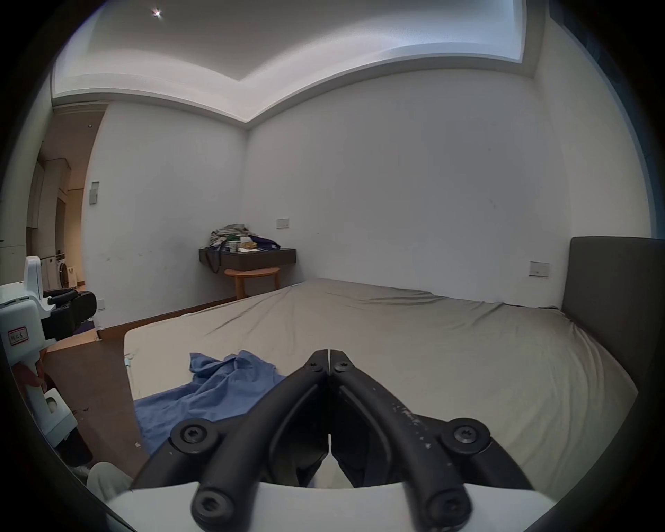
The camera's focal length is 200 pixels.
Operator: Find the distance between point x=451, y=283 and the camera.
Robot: 1171 millimeters
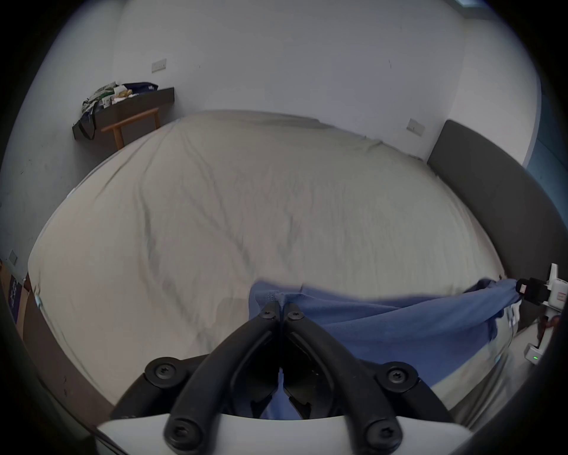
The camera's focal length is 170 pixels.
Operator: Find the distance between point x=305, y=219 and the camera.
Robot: 326 millimeters
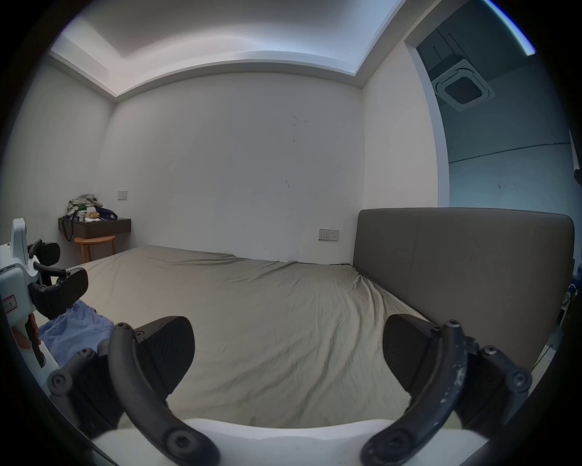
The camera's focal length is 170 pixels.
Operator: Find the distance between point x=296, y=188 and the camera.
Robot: 1399 millimeters
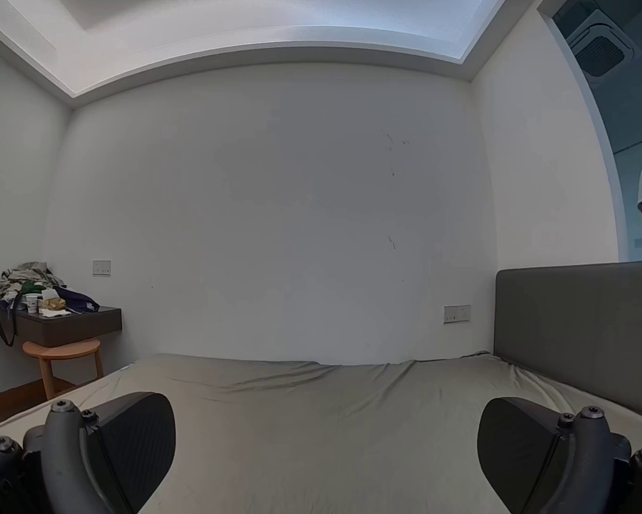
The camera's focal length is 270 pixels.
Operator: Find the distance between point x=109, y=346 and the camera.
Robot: 1351 millimeters
